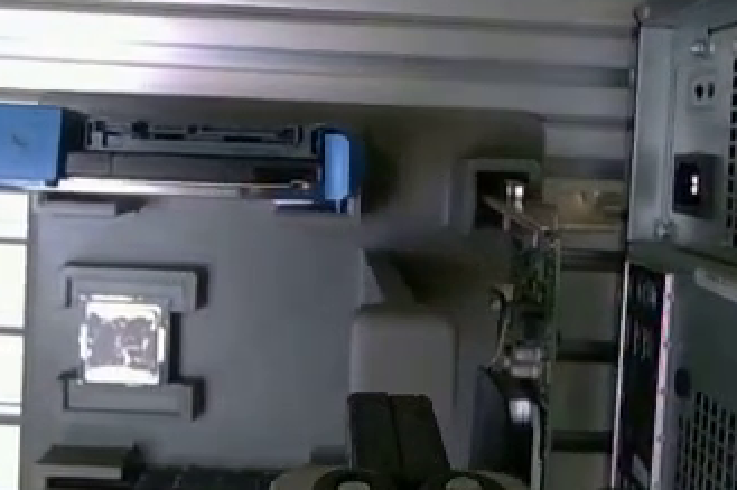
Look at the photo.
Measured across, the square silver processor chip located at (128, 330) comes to 1.4 inches.
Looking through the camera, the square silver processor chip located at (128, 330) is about 14.2 inches away.
